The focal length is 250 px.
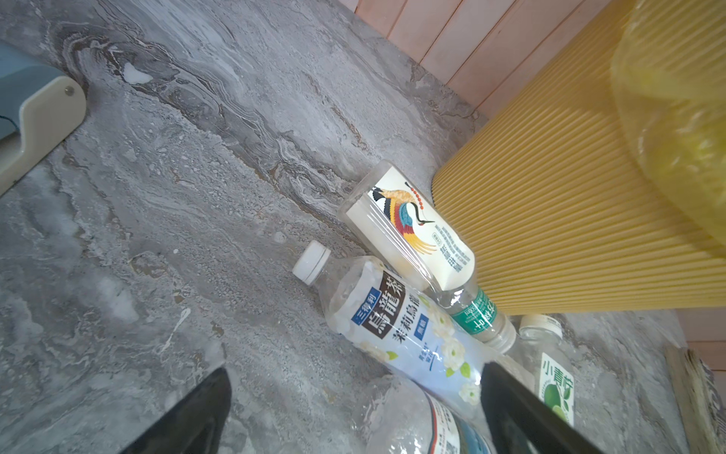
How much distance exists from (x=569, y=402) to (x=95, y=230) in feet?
1.437

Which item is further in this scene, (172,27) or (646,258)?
(172,27)

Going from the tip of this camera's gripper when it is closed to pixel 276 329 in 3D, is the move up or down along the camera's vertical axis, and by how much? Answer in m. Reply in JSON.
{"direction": "down", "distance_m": 0.019}

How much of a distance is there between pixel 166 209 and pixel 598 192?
31.8cm

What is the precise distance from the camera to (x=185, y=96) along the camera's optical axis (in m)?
0.233

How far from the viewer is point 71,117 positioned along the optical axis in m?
0.180

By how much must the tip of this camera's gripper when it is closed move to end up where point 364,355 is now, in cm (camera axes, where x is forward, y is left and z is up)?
(13.1, -0.9, -4.9)

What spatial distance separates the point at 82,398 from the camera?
14.5cm

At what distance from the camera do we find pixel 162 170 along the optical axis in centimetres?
20.4

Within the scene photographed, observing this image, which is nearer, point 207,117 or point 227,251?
point 227,251

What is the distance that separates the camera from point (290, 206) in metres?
0.241

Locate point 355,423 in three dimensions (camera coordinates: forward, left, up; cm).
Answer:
(20.3, 0.0, -14.1)

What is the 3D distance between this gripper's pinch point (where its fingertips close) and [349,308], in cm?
8.4

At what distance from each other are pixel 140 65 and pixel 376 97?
0.258 meters

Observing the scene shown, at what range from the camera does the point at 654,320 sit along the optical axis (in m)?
0.504

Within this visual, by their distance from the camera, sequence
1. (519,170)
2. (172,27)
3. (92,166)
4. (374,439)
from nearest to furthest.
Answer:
(374,439) → (92,166) → (519,170) → (172,27)

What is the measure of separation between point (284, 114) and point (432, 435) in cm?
29.1

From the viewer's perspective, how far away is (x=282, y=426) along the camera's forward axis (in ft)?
0.597

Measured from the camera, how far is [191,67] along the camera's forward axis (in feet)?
0.807

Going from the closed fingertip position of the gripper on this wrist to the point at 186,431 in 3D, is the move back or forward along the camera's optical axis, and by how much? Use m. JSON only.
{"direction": "back", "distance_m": 0.025}

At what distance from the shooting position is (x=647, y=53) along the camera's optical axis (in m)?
0.149

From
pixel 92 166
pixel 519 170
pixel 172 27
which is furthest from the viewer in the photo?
pixel 172 27

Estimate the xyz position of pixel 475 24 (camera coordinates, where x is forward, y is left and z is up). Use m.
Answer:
(0.404, -0.192, 0.313)

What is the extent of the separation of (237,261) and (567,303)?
0.947ft

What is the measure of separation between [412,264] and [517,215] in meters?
0.109

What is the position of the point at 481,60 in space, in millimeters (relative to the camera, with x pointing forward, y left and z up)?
(440, -218, 281)

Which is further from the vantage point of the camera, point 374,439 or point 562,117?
point 562,117
